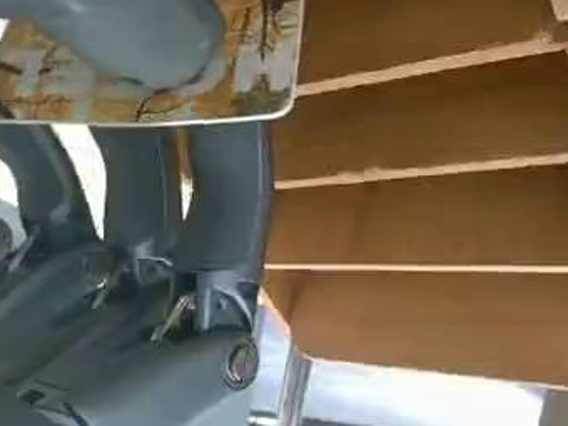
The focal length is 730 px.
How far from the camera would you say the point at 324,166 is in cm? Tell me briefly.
Looks like 17.0cm.
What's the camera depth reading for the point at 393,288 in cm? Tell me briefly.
The depth is 20.3cm.
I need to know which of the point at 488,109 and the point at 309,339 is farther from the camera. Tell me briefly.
My answer is the point at 309,339.
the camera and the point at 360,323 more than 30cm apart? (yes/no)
no
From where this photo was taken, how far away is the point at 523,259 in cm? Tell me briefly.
Looks like 16.0cm.
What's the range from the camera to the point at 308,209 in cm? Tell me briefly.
I'd say 20.0cm.
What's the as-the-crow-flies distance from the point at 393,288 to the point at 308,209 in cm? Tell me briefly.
They're about 3.2cm apart.
